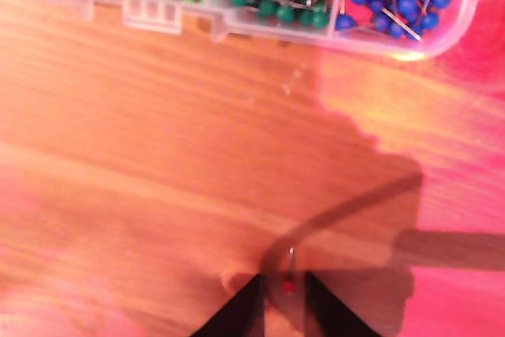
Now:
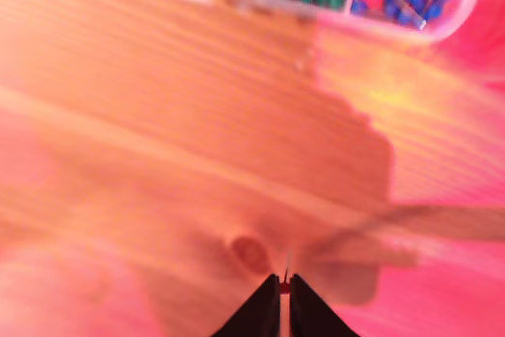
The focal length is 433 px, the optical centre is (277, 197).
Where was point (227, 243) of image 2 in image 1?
[224, 281]
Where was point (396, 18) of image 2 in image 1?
[388, 32]
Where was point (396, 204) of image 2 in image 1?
[409, 231]
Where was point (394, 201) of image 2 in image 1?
[405, 227]
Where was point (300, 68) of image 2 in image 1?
[288, 92]
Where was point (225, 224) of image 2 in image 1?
[221, 261]
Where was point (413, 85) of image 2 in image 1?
[412, 102]
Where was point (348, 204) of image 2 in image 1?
[351, 233]
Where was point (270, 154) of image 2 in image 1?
[263, 185]
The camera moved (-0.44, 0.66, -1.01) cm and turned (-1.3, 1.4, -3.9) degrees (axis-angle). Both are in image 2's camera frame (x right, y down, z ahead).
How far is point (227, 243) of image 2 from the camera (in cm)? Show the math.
In image 1: (224, 281)
Lens distortion: small
Corrected for the turn = (224, 281) rotated by (1.3, -1.4, 3.9) degrees = (208, 267)
Shift in y = 267 − 243 = 24 px
Pixels from centre = 267 − 197 = 70 px
Depth = (focal length × move down − pixels from centre × move ahead) / shift = (433 × 0.66 − 70 × (-1.01)) / 24 = (285.78 − (-70.7)) / 24 = 356.48 / 24 = 14.9 cm
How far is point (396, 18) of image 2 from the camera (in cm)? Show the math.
In image 1: (388, 32)
Lens distortion: small
Corrected for the turn = (388, 32) rotated by (1.3, -1.4, 3.9) degrees = (389, 29)
Shift in y = 29 − 18 = 11 px
Pixels from centre = 29 − 197 = -168 px
Depth = (focal length × move down − pixels from centre × move ahead) / shift = (433 × 0.66 − (-168) × (-1.01)) / 11 = (285.78 − 169.68) / 11 = 116.1 / 11 = 10.6 cm
